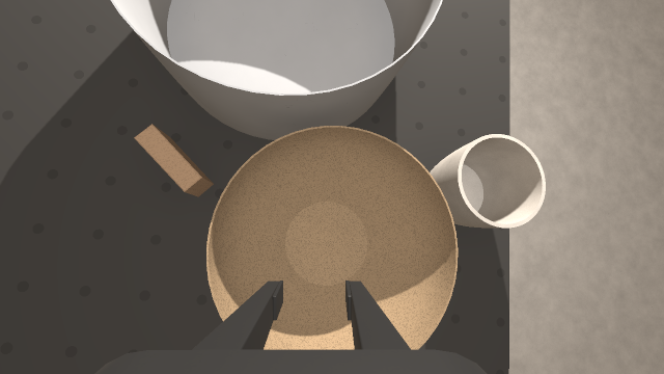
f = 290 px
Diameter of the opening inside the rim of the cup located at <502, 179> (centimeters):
6.8
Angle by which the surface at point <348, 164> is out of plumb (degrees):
36
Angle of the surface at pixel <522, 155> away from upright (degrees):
1
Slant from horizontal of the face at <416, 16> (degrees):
88
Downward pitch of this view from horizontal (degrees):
79
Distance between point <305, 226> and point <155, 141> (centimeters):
14.0
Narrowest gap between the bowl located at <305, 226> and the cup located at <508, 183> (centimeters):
1.6
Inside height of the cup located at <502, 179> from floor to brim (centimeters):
6.5
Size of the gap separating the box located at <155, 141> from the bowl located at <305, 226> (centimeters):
3.9
